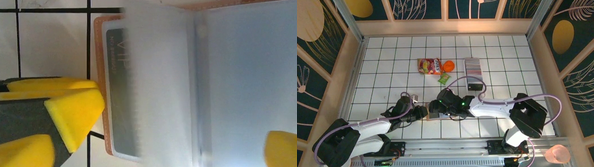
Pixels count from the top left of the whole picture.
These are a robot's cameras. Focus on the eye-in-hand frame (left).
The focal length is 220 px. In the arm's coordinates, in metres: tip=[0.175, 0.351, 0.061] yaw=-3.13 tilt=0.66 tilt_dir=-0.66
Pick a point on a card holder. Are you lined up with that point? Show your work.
Card holder: at (121, 100)
Spot straight below the gripper: (192, 118)
Offset right in the image ~ -0.049 m
Offset up in the image ~ 0.006 m
Image right, in the arm's axes = (cos(yaw), sin(yaw)) = (cos(-3.13), sin(-3.13)) = (-1.000, -0.012)
Image up, in the arm's axes = (-sin(yaw), cos(yaw)) = (0.012, -1.000)
Move = offset right * image right + offset up * image up = -0.049 * (-1.000, -0.012) + 0.006 * (0.012, -1.000) = (0.049, -0.005) m
New position = tip + move = (0.175, 0.351) + (0.049, -0.005) = (0.224, 0.346) m
Distance to move = sqrt(0.049**2 + (-0.005)**2) = 0.049 m
Lined up (within 0.02 m)? 0.049 >= 0.02, so no
